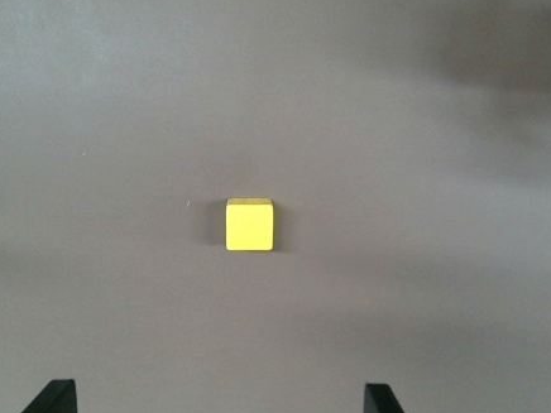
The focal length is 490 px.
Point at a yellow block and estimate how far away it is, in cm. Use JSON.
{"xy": [249, 216], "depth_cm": 51.8}
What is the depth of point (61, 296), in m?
0.589
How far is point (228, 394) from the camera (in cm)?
61.1
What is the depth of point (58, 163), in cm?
55.9
